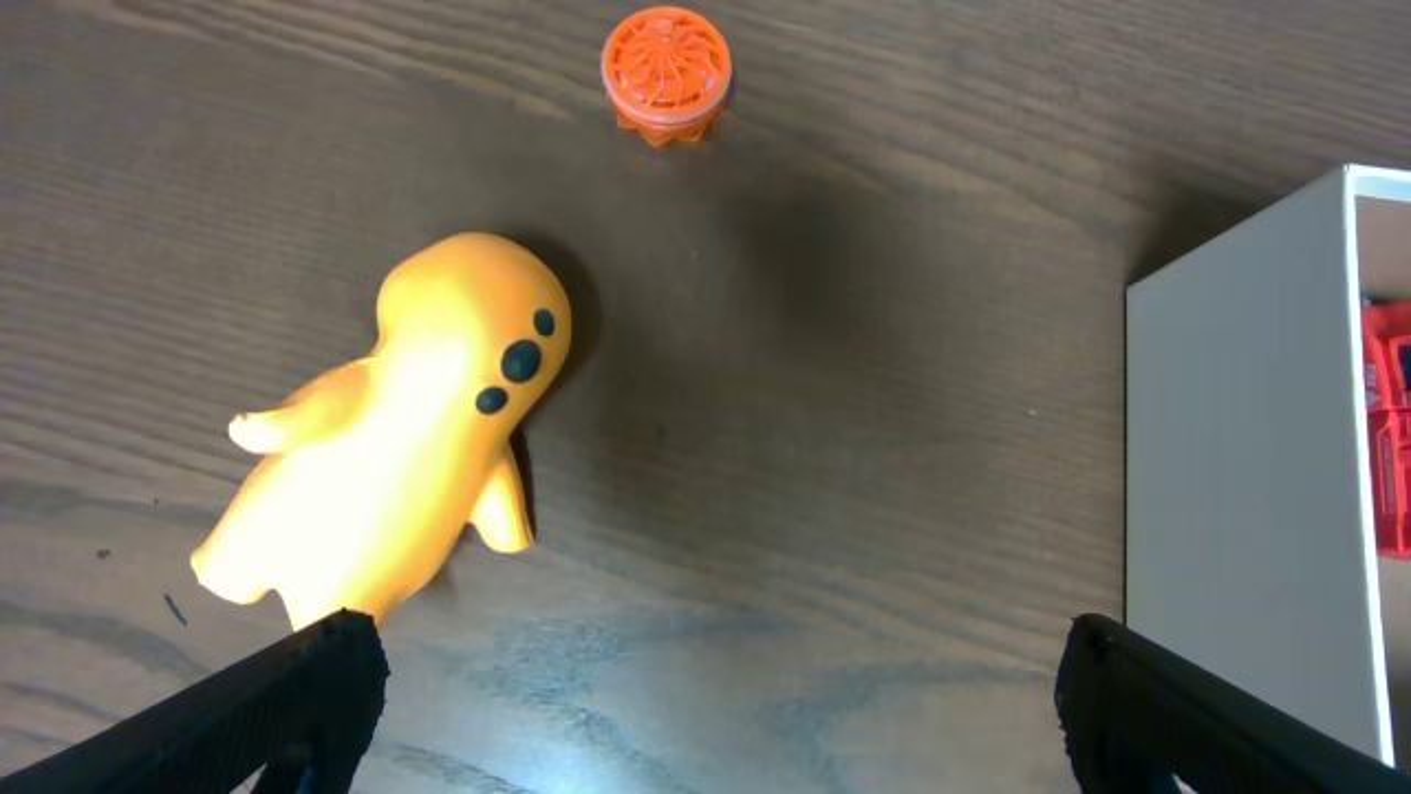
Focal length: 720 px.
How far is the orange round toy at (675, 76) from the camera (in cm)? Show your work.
True size ≈ 5.0 cm
Edges: (602, 76), (730, 76)
Size in the image = 730 - 602 = 128 px
Depth = focal length · true size / size in the image = 720 · 5.0 / 128 = 28.1 cm
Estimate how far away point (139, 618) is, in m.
0.25
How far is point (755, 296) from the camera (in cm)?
29.0
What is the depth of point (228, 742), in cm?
6.9
